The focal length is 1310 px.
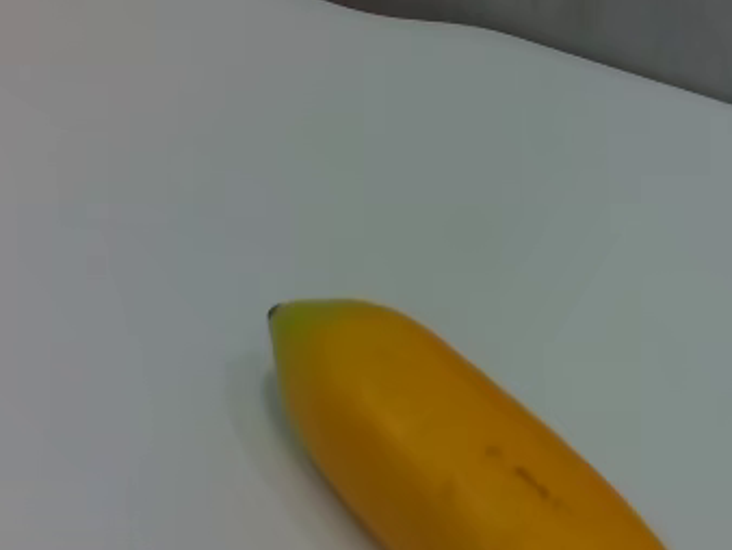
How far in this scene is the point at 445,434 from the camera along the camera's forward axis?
26.5 centimetres

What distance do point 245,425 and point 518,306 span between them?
0.101m

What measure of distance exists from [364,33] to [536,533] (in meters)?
0.302

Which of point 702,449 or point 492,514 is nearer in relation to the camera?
point 492,514

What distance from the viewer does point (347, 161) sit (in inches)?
16.70

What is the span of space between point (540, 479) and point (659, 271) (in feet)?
0.534

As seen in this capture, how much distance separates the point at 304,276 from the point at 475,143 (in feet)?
0.368

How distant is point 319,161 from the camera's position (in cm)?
42.1

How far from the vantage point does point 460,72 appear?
1.631ft

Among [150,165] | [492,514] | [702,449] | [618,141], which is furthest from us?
[618,141]

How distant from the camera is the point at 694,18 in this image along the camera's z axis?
1.646 feet

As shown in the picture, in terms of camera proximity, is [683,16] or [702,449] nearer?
[702,449]

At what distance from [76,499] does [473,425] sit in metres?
0.085

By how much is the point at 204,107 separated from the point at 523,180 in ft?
0.356

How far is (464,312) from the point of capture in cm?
36.4

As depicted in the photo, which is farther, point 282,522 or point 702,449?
point 702,449

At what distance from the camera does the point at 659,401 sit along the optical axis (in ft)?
1.138

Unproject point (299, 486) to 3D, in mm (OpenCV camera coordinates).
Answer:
(-15, 47, 293)

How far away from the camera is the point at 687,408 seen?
346 mm

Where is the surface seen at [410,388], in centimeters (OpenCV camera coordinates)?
(0.9, 2.4, 27.5)

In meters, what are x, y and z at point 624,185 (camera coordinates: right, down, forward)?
(0.088, -0.031, 0.448)

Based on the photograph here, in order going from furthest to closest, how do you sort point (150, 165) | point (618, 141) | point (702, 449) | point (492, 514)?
point (618, 141)
point (150, 165)
point (702, 449)
point (492, 514)

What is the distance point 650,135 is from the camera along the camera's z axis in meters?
0.483
